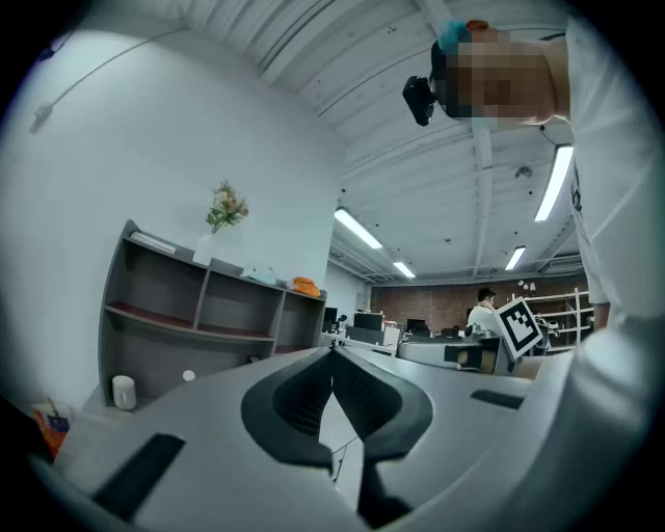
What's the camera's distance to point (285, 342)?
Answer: The depth is 30.3 inches.
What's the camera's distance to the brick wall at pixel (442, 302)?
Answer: The depth is 155.6 inches.
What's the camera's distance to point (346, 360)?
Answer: The depth is 3.6 inches.
